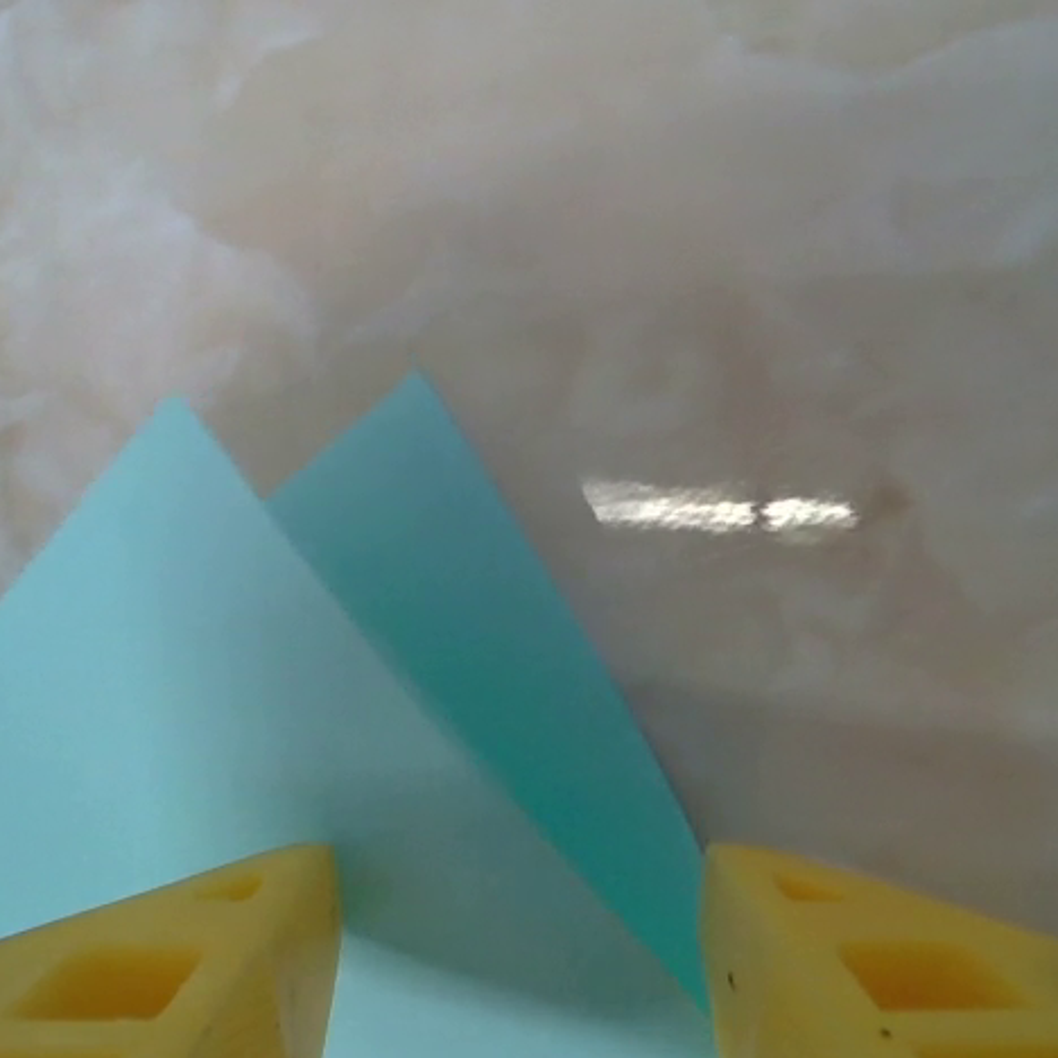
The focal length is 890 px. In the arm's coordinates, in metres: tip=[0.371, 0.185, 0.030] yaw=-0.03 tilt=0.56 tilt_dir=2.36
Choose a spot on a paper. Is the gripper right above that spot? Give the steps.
Paper: at (200, 747)
Where the gripper would land: (588, 820)
Gap right in the image ≈ -0.062 m
Gap up in the image ≈ 0.002 m
Image right, in the arm's axes = (cos(yaw), sin(yaw)) = (cos(-0.03), sin(-0.03)) = (1.000, -0.030)
Image up, in the arm's axes = (-sin(yaw), cos(yaw)) = (0.030, 1.000)
Move = gap right * image right + gap up * image up = -0.062 * (1.000, -0.030) + 0.002 * (0.030, 1.000) = (-0.062, 0.004) m
Target = tip + move = (0.371, 0.185) + (-0.062, 0.004) = (0.309, 0.189) m
Length of the move = sqrt((-0.062)^2 + 0.004^2) = 0.062 m
Lined up (within 0.02 m)? 0.062 >= 0.02, so no
